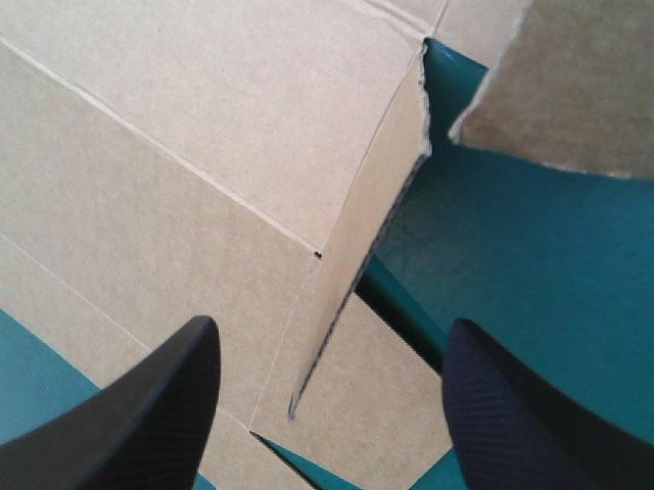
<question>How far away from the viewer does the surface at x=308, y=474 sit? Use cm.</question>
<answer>33.3 cm</answer>
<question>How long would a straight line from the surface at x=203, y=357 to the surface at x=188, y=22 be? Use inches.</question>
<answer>6.3 in</answer>
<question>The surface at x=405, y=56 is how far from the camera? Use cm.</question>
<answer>17.5 cm</answer>
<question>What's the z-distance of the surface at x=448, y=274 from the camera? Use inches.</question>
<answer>8.1 in</answer>
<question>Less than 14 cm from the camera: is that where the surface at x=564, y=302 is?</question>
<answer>no</answer>
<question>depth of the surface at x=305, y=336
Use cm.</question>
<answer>26.5 cm</answer>
